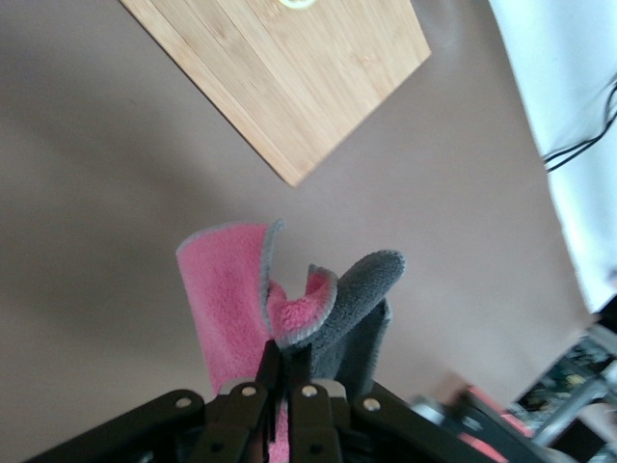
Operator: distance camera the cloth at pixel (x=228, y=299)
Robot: about 189 mm
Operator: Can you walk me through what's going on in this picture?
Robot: A black gripper is holding pink and grey fabric above a plain, brownish-grey surface. A light wooden board reaches in from the top, and a bright white area with dark cables is on the right. Some blurry equipment sits in the lower right corner.
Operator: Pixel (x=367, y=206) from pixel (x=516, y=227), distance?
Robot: about 379 mm
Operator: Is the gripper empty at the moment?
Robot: No, it has some soft fabric between its jaws.
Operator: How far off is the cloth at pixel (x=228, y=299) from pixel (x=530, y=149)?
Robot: about 657 mm
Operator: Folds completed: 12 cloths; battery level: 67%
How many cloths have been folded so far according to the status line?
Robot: The status line says 12 cloths have been folded.
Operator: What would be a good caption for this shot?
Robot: A black gripper clutches fuzzy pink and grey fabric near a wooden board.
